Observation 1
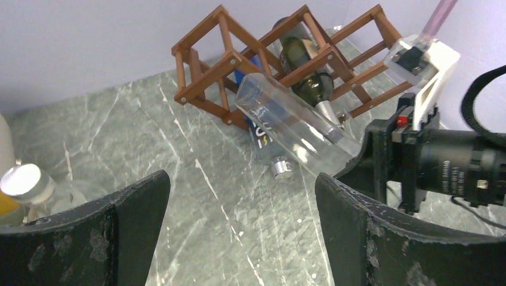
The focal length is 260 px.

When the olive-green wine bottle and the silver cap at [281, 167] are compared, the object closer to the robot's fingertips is the silver cap.
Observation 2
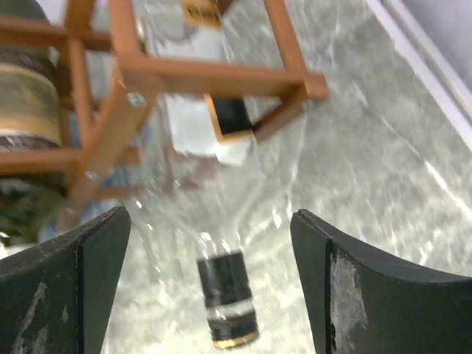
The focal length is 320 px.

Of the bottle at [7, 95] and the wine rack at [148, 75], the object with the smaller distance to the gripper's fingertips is the wine rack.
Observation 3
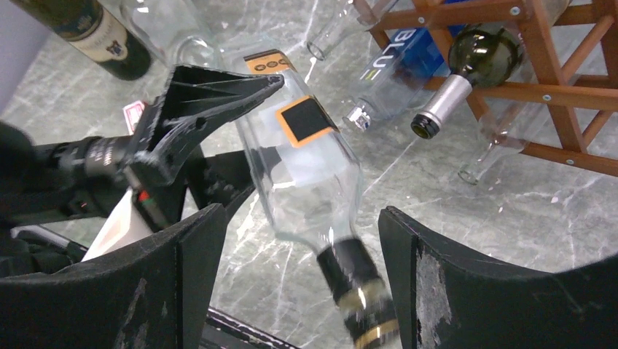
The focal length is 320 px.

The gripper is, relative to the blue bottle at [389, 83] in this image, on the left.
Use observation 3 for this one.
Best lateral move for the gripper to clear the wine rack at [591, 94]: left.
